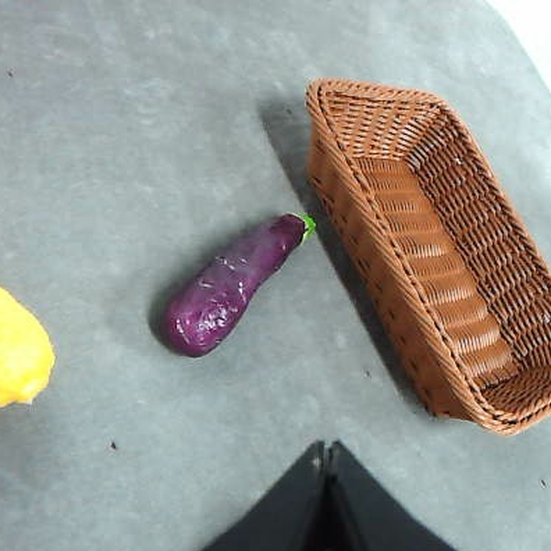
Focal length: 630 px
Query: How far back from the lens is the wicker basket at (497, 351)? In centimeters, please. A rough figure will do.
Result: ~53 cm
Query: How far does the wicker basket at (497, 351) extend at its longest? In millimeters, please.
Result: ~289 mm
